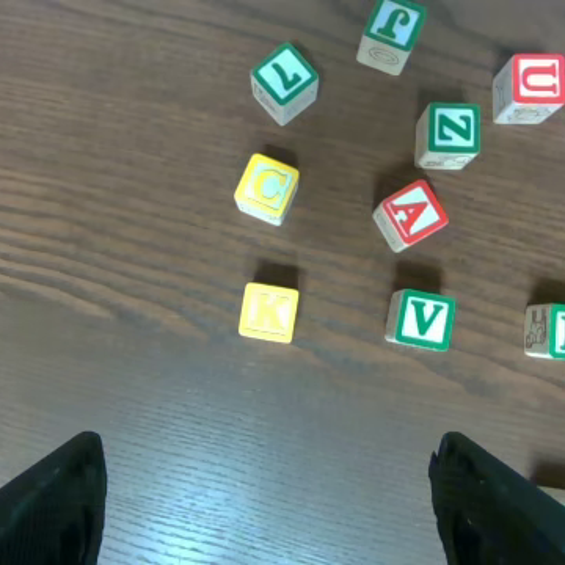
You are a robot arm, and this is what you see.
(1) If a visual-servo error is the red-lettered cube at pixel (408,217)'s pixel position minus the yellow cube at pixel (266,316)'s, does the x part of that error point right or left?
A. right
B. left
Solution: A. right
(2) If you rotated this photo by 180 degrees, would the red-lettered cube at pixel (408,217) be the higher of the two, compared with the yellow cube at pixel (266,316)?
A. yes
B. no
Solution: B. no
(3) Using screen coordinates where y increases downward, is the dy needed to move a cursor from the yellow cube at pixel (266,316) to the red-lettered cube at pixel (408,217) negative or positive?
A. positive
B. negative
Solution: B. negative
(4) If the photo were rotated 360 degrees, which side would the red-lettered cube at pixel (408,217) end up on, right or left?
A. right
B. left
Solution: A. right
